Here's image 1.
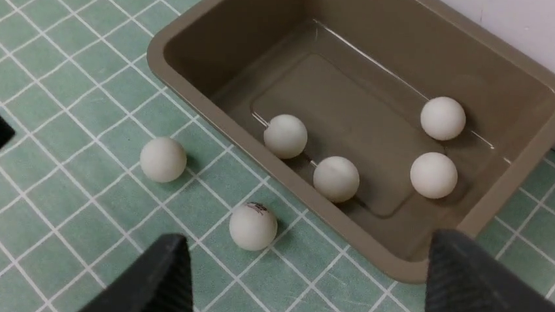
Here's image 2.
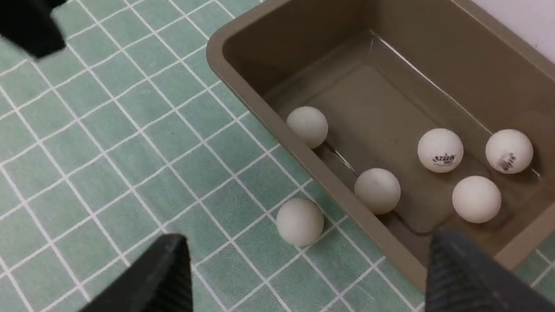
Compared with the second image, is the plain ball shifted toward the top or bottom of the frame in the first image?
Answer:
Top
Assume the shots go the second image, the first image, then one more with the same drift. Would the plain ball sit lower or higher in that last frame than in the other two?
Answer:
Higher
